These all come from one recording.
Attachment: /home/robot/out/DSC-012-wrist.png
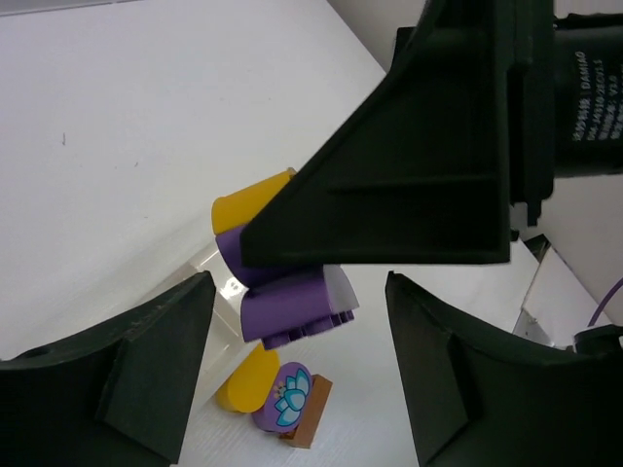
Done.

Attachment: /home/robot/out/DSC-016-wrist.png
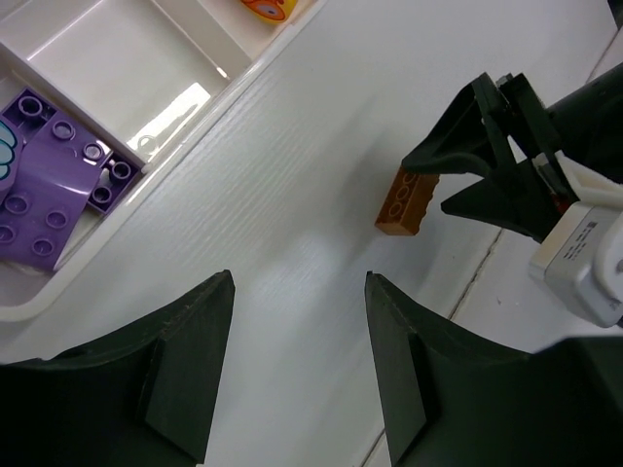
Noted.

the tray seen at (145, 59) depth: 227 mm
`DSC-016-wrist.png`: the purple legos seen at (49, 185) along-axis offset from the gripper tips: 47 mm
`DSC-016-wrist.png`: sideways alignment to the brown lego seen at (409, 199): 83 mm right
